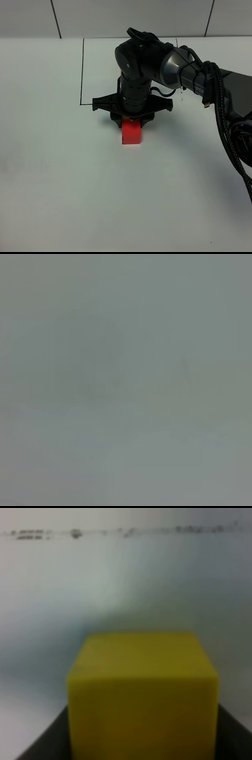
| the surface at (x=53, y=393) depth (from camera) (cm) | 41.3 |
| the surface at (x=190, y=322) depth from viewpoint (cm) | 46.0 |
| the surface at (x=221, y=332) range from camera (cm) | 45.6 |
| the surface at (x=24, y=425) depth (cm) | 39.7 |
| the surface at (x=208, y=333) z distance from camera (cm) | 45.4 |
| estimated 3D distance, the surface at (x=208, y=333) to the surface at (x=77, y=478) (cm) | 15.6 |
